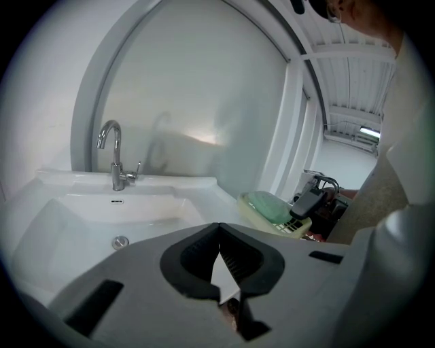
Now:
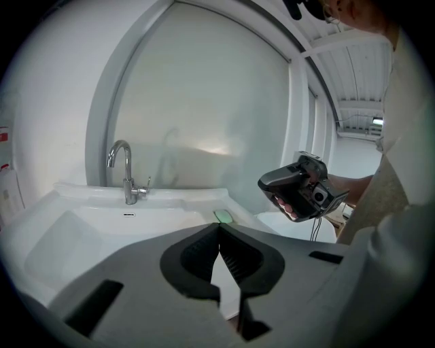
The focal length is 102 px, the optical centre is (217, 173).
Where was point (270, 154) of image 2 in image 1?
[258, 148]
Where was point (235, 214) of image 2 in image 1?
[225, 203]
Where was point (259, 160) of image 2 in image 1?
[247, 153]
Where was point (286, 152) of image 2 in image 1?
[273, 148]
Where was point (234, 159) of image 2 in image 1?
[224, 149]
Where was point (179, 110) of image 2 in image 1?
[173, 95]
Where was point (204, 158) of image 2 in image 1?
[194, 146]
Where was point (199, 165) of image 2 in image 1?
[189, 153]
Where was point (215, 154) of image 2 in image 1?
[205, 143]
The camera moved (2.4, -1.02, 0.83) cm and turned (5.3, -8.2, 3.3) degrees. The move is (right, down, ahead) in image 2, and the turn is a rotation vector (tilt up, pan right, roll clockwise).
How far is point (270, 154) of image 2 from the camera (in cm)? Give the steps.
In image 1: (258, 148)
Lens distortion: small
Corrected for the turn = (258, 148) rotated by (-5.3, 8.2, -3.3) degrees = (274, 154)
Disparity in x = 274 - 270 = 4 px, too small to triangulate
Estimated depth ≈ 93.7 cm
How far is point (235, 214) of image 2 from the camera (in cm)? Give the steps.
In image 1: (225, 203)
Lens distortion: small
Corrected for the turn = (225, 203) rotated by (-5.3, 8.2, -3.3) degrees = (243, 213)
Disparity in x = 243 - 235 = 8 px, too small to triangulate
Estimated depth ≈ 47.3 cm
